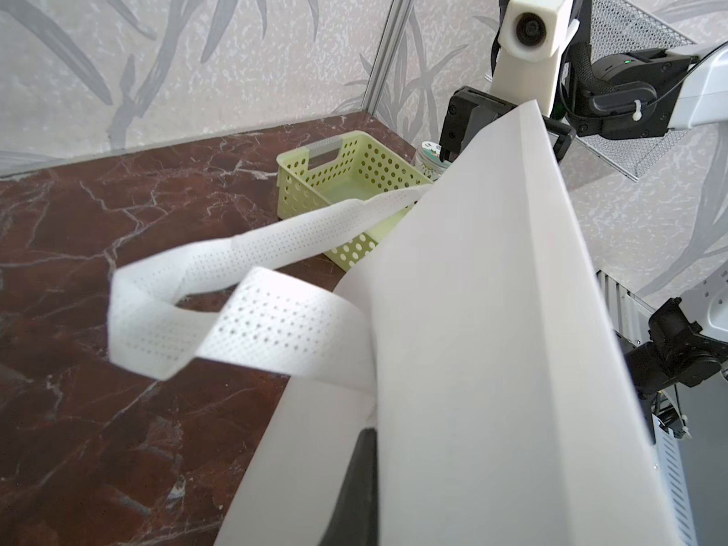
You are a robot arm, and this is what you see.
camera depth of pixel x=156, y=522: 0.22 metres
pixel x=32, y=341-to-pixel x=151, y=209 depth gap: 0.12 metres
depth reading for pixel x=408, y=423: 0.07 metres
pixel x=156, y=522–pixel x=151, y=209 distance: 0.31 metres
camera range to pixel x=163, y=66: 0.44 metres
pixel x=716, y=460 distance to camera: 0.44 metres
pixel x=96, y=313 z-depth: 0.30 metres
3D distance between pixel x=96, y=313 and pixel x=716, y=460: 0.84 metres
